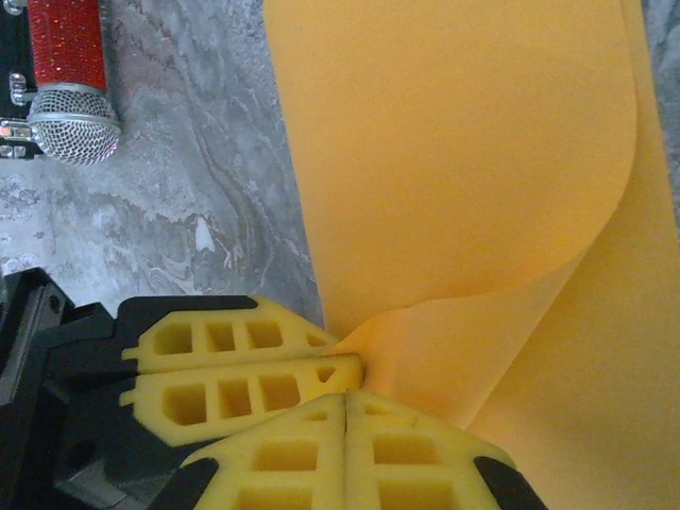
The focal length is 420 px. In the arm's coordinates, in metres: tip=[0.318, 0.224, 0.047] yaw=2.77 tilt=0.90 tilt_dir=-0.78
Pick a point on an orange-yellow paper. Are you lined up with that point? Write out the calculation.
Orange-yellow paper: at (475, 140)
Going straight down, the gripper lands at: (426, 376)
Error right in the picture ≈ 0.014 m
Error up in the picture ≈ 0.060 m
Picture right, in the arm's axes = (cos(yaw), sin(yaw)) = (cos(2.77), sin(2.77)) = (-0.932, 0.363)
Picture up, in the arm's axes = (-sin(yaw), cos(yaw)) = (-0.363, -0.932)
Move = error right × picture right + error up × picture up = 0.014 × (-0.932, 0.363) + 0.060 × (-0.363, -0.932) = (-0.035, -0.051) m
Goal = tip + move = (0.318, 0.224) + (-0.035, -0.051) = (0.283, 0.173) m
Distance to move = √((-0.035)² + (-0.051)²) = 0.062 m
Lined up (within 0.02 m)? 0.062 ≥ 0.02, so no
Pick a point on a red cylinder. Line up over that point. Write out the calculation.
Red cylinder: at (65, 26)
Going straight down, the gripper lands at: (426, 376)
Error right in the picture ≈ -0.245 m
Error up in the picture ≈ 0.158 m
Picture right, in the arm's axes = (cos(yaw), sin(yaw)) = (cos(2.77), sin(2.77)) = (-0.932, 0.363)
Picture up, in the arm's axes = (-sin(yaw), cos(yaw)) = (-0.363, -0.932)
Move = error right × picture right + error up × picture up = -0.245 × (-0.932, 0.363) + 0.158 × (-0.363, -0.932) = (0.171, -0.236) m
Goal = tip + move = (0.318, 0.224) + (0.171, -0.236) = (0.489, -0.012) m
Distance to move = √(0.171² + (-0.236)²) = 0.291 m
Lined up before moving (within 0.02 m)? 0.291 ≥ 0.02, so no
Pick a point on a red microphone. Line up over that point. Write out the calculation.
Red microphone: at (71, 119)
Going straight down, the gripper lands at: (426, 376)
Error right in the picture ≈ -0.236 m
Error up in the picture ≈ 0.101 m
Picture right, in the arm's axes = (cos(yaw), sin(yaw)) = (cos(2.77), sin(2.77)) = (-0.932, 0.363)
Picture up, in the arm's axes = (-sin(yaw), cos(yaw)) = (-0.363, -0.932)
Move = error right × picture right + error up × picture up = -0.236 × (-0.932, 0.363) + 0.101 × (-0.363, -0.932) = (0.183, -0.180) m
Goal = tip + move = (0.318, 0.224) + (0.183, -0.180) = (0.501, 0.044) m
Distance to move = √(0.183² + (-0.180)²) = 0.257 m
Lined up before moving (within 0.02 m)? 0.257 ≥ 0.02, so no
